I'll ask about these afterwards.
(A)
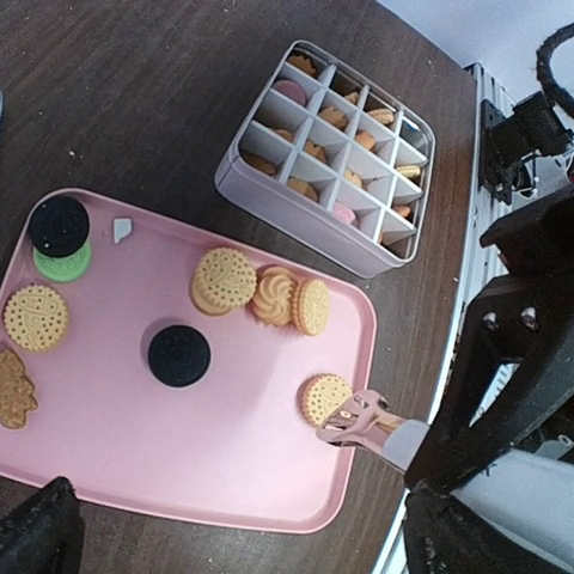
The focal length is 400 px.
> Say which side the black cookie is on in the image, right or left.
Left.
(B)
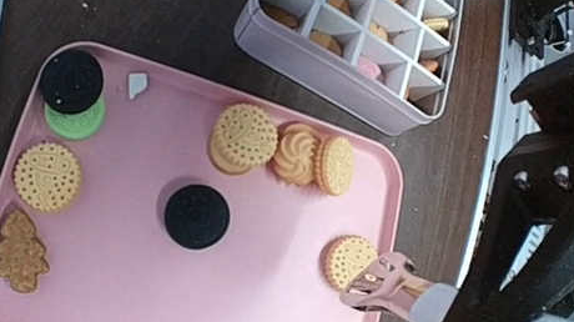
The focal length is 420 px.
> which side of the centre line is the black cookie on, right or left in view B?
Left.
